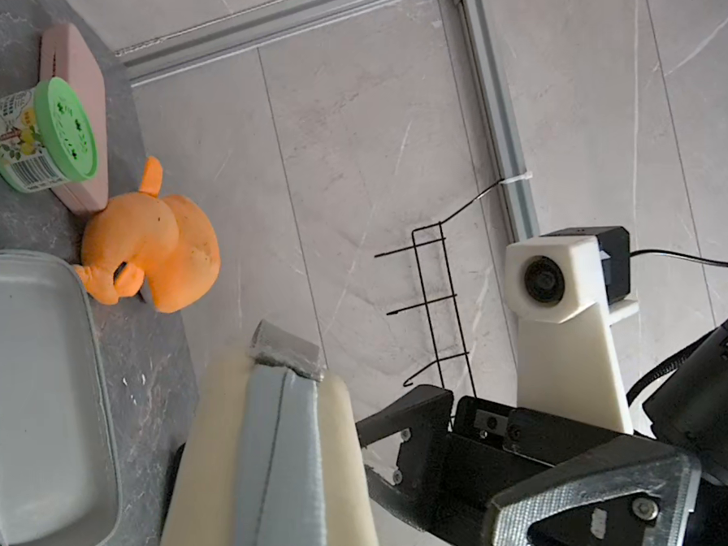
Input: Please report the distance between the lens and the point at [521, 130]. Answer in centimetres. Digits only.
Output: 80.0
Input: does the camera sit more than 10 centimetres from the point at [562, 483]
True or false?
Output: True.
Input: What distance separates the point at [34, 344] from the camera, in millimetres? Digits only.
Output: 325
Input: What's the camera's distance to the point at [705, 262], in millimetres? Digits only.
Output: 799
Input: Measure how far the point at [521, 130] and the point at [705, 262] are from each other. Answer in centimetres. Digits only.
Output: 28.4
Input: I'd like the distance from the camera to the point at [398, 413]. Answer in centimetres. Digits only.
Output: 24.9
